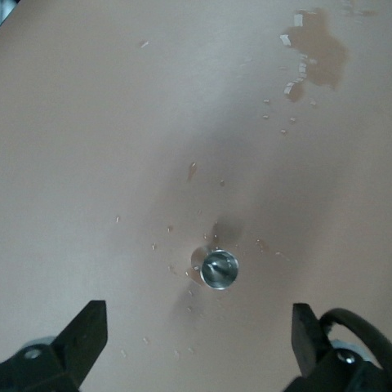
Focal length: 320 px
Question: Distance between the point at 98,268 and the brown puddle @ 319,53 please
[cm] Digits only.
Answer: 53.6

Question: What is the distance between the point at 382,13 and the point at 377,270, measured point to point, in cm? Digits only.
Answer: 50.4

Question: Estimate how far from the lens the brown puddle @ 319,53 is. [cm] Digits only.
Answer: 57.1

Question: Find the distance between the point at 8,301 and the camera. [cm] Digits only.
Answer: 45.7

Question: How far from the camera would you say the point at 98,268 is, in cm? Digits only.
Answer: 47.9

